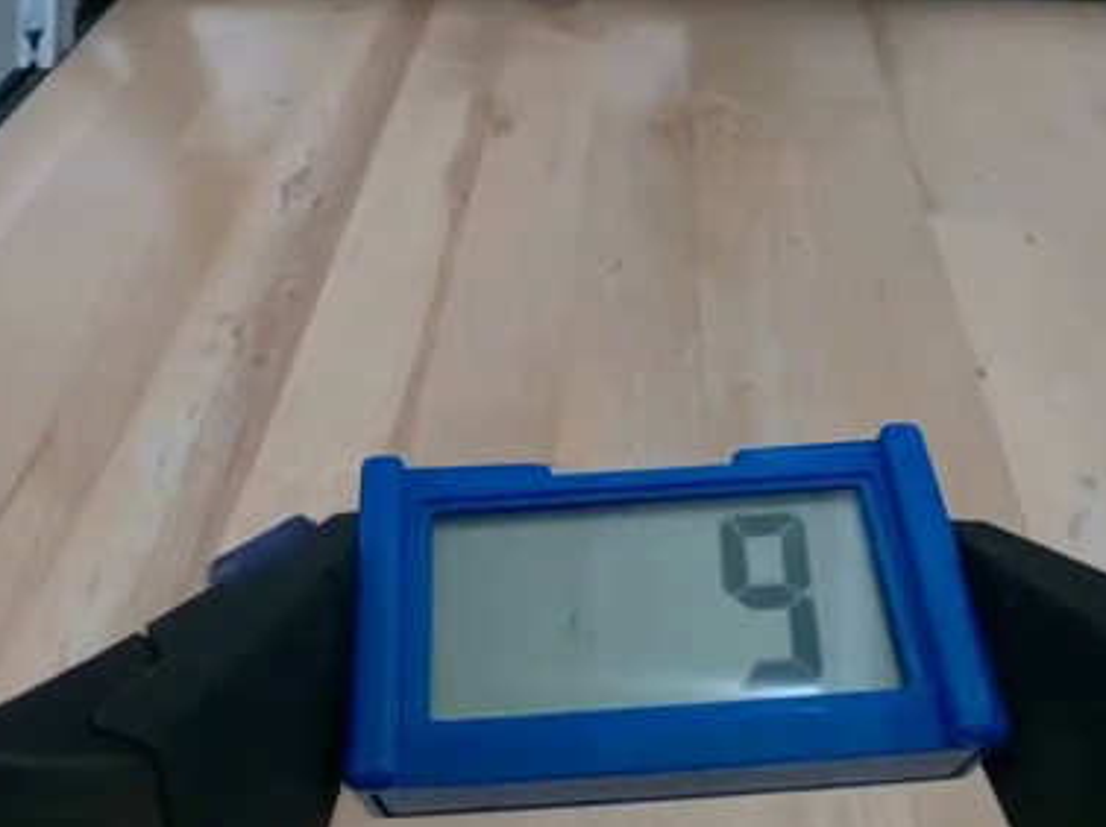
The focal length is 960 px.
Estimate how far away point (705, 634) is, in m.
0.093
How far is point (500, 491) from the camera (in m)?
0.101
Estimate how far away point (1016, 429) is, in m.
0.305
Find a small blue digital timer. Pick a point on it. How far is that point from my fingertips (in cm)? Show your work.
Where the fingertips would meet: at (647, 545), depth ≈ 10.9 cm
Small blue digital timer: at (646, 611), depth ≈ 9.4 cm
Forward = object depth - fingertip depth = 9.4 - 10.9 = -1.5 cm
Right of the fingertips ≈ -0.1 cm
Down from the fingertips ≈ 0.4 cm
Straight-line distance = √(forward² + right² + down²) = √((-1.5)² + (-0.1)² + 0.4²) = 1.6 cm
